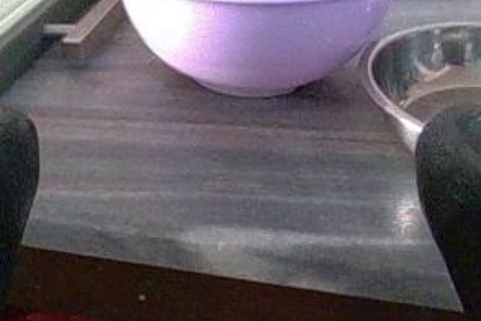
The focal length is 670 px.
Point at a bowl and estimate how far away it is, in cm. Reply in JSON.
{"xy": [256, 4], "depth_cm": 26.5}
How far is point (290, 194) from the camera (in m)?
0.258
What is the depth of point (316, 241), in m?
0.234
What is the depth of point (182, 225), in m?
0.242
